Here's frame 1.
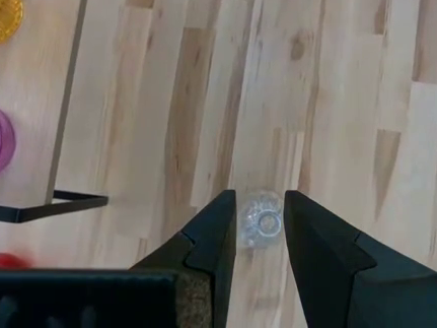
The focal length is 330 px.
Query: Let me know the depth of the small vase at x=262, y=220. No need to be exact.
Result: It's 354mm away.
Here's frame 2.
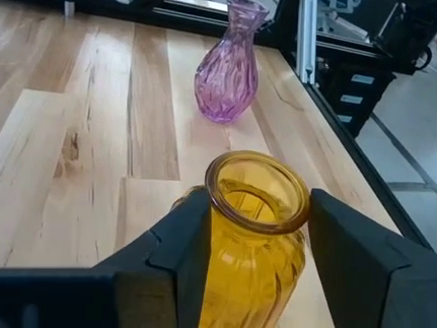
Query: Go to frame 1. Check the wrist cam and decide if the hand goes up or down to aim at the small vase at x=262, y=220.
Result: Down, in the camera frame.
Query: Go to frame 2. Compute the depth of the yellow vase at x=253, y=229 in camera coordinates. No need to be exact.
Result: Around 96mm.
